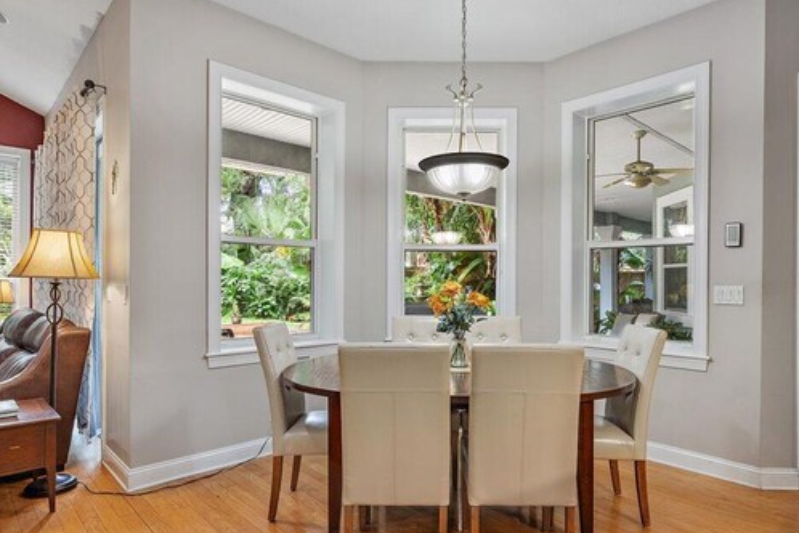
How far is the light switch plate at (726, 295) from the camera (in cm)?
309.8
